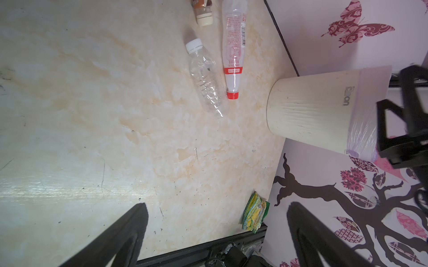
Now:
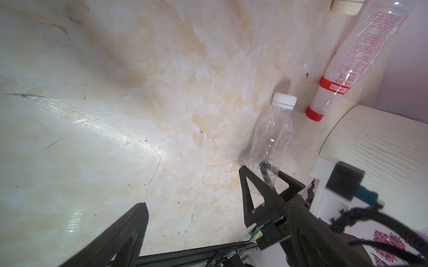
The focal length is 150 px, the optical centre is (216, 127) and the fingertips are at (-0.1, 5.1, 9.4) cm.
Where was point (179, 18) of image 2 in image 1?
[79, 59]
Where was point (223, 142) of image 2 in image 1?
[158, 136]
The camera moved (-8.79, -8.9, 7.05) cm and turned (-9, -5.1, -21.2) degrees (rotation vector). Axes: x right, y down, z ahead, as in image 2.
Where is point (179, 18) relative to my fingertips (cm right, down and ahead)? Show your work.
Match in image 1: (79, 59)
Lens distortion: small
Without the rotation = (79, 59) rotated by (9, 5.1, 21.2) degrees = (126, -12)
Parallax in x = 126 - 179 = -53 px
Pixels from centre = 126 - 216 = -90 px
Depth = (focal length * move right - pixels from centre * move ahead) / parallax = (150 * (-8.79) - (-90) * 7.05) / (-53) = (-1318.5 - (-634.5)) / (-53) = -684 / (-53) = 12.9 cm
Right of the camera: about -3.2 cm
Down from the camera: about -8.8 cm
Offset = (right, down, depth) - fingertips = (-3.2, -8.8, 12.9) - (-0.1, 5.1, 9.4) = (-3.1, -13.9, 3.5) cm
Between the fingers? no
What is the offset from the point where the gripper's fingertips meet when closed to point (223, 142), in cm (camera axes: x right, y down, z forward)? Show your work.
Match in image 1: (158, 136)
Lens distortion: small
Without the rotation = (158, 136) rotated by (9, 5.1, 21.2) degrees = (177, 94)
Parallax in y = 94 - 142 = -48 px
Pixels from centre = 94 - 127 = -33 px
Depth = (focal length * move down - pixels from centre * move ahead) / parallax = (150 * (-8.9) - (-33) * 7.05) / (-48) = (-1335 - (-232.65)) / (-48) = -1102.35 / (-48) = 23.0 cm
Right of the camera = (x - centre x) * depth / focal length = (223 - 216) * 23.0 / 150 = 1.1 cm
Down from the camera = (y - centre y) * depth / focal length = (142 - 127) * 23.0 / 150 = 2.3 cm
Offset = (right, down, depth) - fingertips = (1.1, 2.3, 23.0) - (-0.1, 5.1, 9.4) = (1.2, -2.8, 13.6) cm
Between the fingers? no
